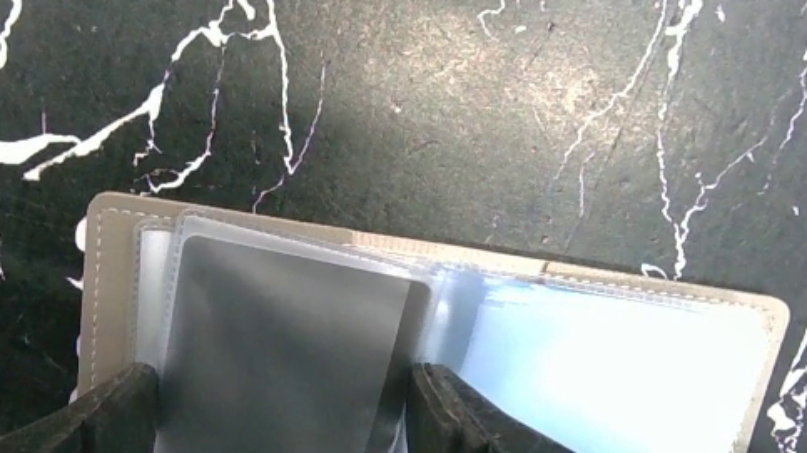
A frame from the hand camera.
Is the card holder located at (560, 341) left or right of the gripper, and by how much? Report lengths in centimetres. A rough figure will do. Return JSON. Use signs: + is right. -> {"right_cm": 6}
